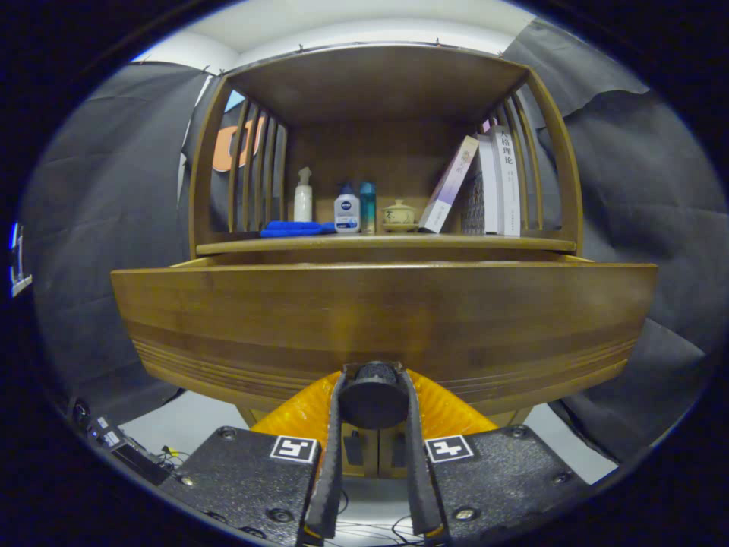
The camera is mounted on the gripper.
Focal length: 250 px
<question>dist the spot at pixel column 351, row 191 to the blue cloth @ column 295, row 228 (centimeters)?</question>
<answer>about 18.6 cm</answer>
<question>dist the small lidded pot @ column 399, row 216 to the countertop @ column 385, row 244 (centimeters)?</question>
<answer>about 27.1 cm</answer>
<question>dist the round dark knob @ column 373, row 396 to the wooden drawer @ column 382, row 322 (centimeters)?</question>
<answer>about 5.5 cm</answer>
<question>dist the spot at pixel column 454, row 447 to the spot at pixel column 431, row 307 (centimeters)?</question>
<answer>about 9.7 cm</answer>
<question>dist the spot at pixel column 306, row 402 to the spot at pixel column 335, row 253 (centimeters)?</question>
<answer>about 20.9 cm</answer>
